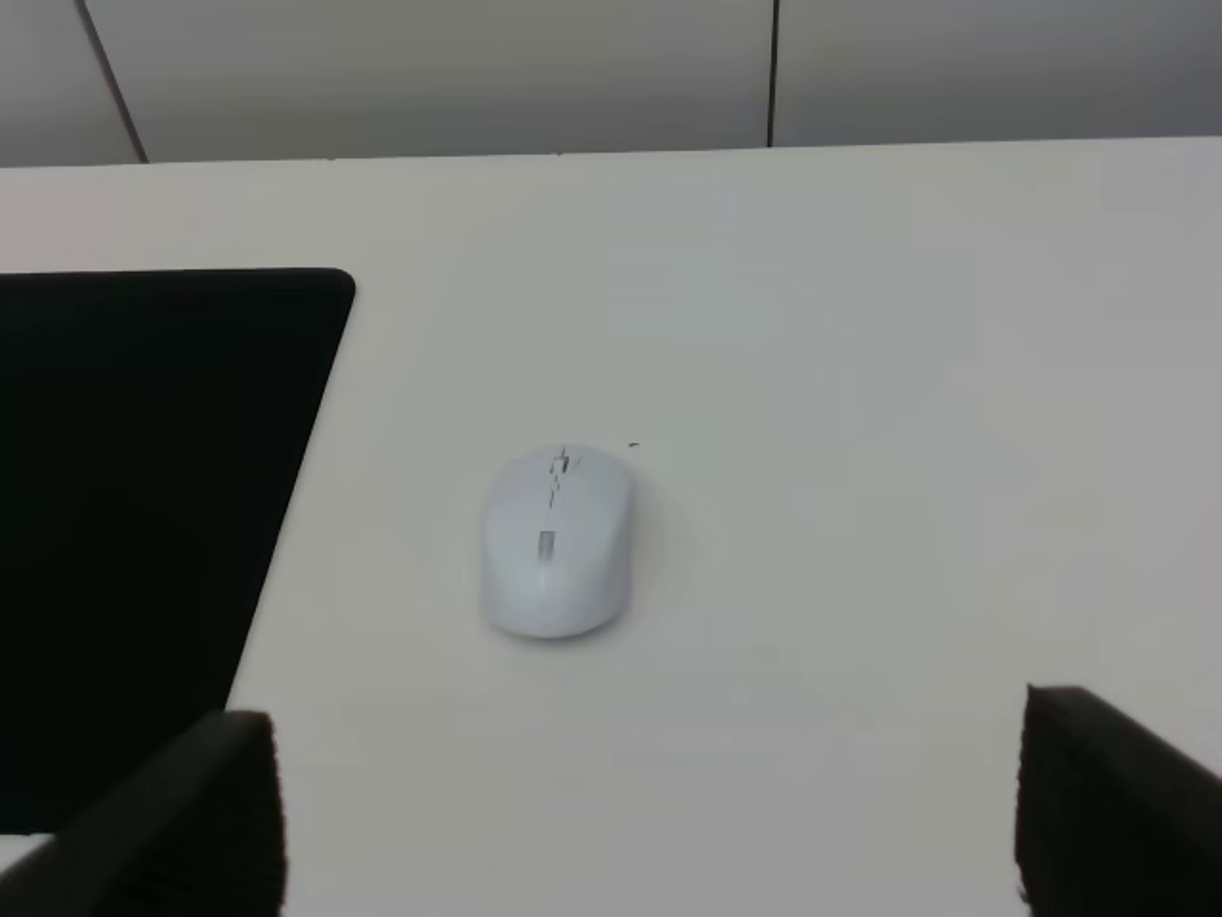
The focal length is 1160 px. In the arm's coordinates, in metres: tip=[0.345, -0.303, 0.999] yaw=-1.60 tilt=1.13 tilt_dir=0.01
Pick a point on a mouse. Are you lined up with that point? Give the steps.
Mouse: pixel (556, 541)
Going straight down, the gripper lands: below the image
Gap right in the image ~ -0.032 m
Gap up in the image ~ 0.218 m
Image right, in the arm's axes = (cos(yaw), sin(yaw)) = (cos(-1.60), sin(-1.60)) = (-0.029, -1.000)
Image up, in the arm's axes = (-sin(yaw), cos(yaw)) = (1.000, -0.029)
Move = gap right * image right + gap up * image up = -0.032 * (-0.029, -1.000) + 0.218 * (1.000, -0.029) = (0.219, 0.026) m
Goal = tip + move = (0.345, -0.303) + (0.219, 0.026) = (0.564, -0.277) m
Distance to move = sqrt(0.219**2 + 0.026**2) = 0.221 m
Lined up (within 0.02 m)? 0.221 >= 0.02, so no
